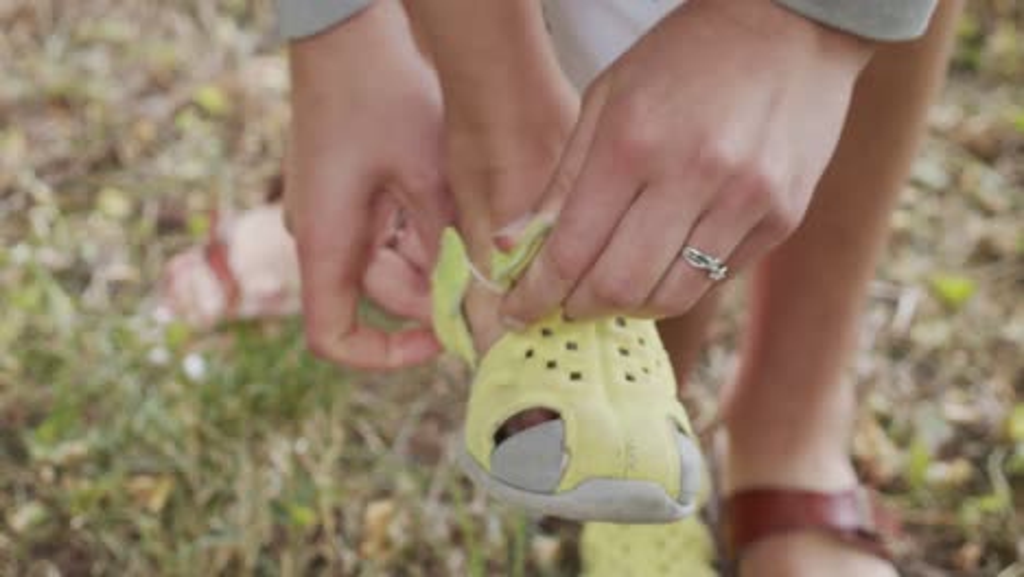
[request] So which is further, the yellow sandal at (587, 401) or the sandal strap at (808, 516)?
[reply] sandal strap
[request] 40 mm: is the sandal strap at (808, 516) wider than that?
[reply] no
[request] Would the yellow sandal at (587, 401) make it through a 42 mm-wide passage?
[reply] no
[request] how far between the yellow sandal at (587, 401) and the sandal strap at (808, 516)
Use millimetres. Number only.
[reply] 236
